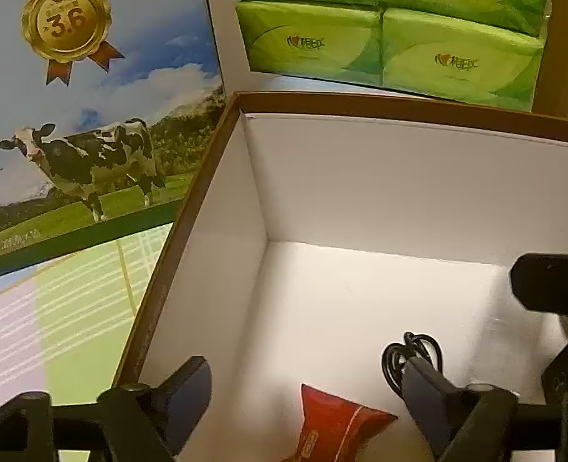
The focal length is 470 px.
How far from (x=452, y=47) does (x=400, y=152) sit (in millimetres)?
174

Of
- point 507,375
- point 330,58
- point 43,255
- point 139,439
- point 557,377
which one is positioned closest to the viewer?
point 139,439

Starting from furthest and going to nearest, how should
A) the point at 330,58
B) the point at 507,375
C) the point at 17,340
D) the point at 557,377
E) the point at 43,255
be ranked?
the point at 330,58 > the point at 43,255 > the point at 17,340 > the point at 507,375 > the point at 557,377

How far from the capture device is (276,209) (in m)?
0.278

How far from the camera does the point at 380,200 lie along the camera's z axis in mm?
255

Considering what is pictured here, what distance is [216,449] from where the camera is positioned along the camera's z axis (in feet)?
0.727

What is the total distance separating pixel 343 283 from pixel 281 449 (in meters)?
0.107

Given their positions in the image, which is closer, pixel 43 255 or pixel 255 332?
pixel 255 332

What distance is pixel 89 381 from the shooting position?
0.257 m

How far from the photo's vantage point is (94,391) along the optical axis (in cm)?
25.3

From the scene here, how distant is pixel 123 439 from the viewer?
3.01 inches

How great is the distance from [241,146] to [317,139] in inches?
1.50

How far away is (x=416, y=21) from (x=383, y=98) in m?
0.174

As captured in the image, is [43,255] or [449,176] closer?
[449,176]

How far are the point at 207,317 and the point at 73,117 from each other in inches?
5.48

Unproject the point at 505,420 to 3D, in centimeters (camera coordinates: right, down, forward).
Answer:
(4.4, 3.7, 7.9)

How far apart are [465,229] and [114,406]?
0.726ft

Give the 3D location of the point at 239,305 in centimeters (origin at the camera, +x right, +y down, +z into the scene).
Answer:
(-2.5, 4.1, 25.1)

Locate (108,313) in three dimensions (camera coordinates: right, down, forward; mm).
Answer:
(-116, 53, 287)

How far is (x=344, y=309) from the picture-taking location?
27.0 cm

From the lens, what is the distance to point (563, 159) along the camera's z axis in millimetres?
199

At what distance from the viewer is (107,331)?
10.96 inches

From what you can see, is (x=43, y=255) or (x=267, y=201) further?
(x=43, y=255)
